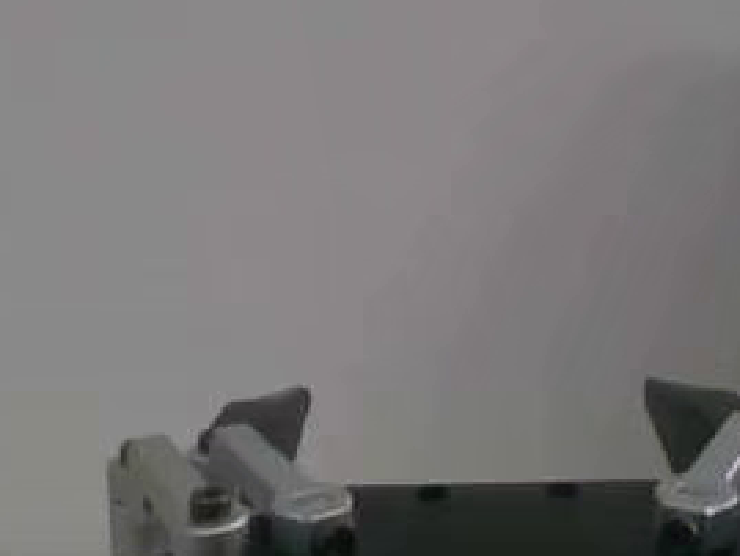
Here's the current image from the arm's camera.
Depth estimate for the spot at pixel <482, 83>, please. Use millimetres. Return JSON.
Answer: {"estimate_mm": 602}
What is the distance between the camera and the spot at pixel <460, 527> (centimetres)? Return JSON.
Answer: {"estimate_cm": 15.9}
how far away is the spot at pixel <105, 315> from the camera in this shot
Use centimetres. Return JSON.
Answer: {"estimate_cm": 56.0}
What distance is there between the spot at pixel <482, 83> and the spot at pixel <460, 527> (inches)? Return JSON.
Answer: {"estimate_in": 18.9}
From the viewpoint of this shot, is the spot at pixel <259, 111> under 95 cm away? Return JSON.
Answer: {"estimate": true}
